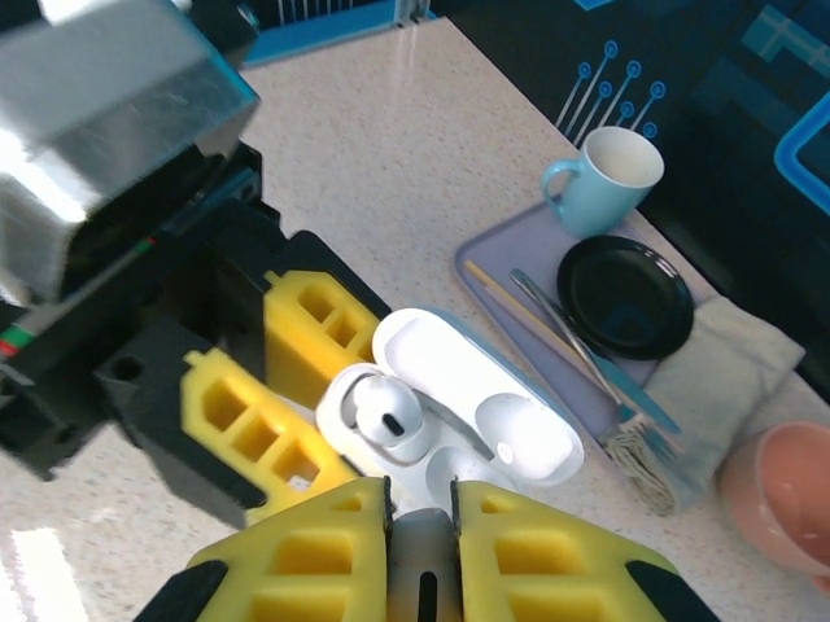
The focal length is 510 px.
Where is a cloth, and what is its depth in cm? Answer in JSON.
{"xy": [733, 362], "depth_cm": 49.6}
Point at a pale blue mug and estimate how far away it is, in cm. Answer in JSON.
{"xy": [617, 167], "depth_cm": 53.6}
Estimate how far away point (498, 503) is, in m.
0.079
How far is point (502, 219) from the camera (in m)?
0.582
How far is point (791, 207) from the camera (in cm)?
48.0
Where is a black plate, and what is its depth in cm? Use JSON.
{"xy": [627, 298], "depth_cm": 53.5}
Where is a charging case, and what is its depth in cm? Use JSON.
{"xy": [502, 434], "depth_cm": 12.8}
